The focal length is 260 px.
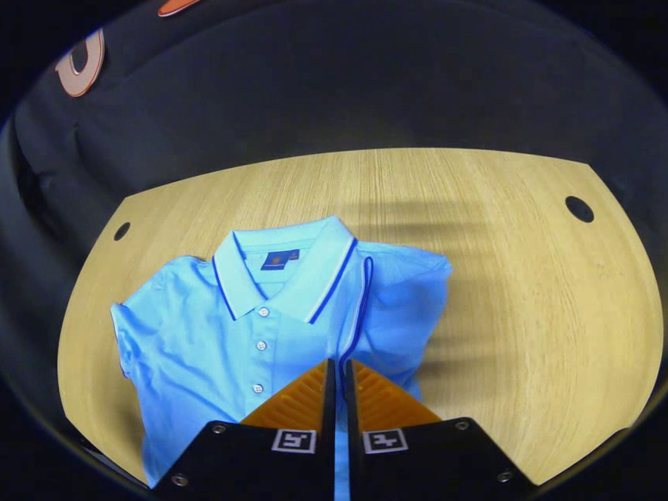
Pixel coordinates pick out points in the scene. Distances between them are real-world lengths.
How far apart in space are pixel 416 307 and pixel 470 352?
67mm

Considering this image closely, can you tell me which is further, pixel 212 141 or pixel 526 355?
pixel 212 141

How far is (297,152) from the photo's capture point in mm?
363

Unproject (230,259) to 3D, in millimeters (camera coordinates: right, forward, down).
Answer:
(-117, 265, 11)

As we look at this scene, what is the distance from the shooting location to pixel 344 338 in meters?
0.190

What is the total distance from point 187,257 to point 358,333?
0.756 ft

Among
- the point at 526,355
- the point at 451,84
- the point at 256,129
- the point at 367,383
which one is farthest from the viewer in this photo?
the point at 256,129

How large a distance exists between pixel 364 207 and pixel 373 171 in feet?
0.241

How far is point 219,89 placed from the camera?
24.4 cm

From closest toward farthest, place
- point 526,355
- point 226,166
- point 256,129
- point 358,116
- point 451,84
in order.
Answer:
point 526,355, point 451,84, point 358,116, point 256,129, point 226,166

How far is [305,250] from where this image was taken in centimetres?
25.7

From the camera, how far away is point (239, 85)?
24.1cm

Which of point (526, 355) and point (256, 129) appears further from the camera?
point (256, 129)

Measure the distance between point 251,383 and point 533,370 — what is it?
24.7 cm

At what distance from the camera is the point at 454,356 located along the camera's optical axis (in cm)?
17.0

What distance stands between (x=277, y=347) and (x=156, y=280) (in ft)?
0.666

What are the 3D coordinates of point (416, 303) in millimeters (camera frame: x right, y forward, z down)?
(69, 196, 50)

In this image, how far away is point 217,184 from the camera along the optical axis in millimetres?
377

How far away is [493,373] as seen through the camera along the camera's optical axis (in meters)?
0.152

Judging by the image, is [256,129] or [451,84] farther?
[256,129]

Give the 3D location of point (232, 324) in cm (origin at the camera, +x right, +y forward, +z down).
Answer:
(-9.9, 22.0, 8.1)

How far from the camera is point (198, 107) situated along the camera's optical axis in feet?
0.884

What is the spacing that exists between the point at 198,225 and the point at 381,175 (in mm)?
266
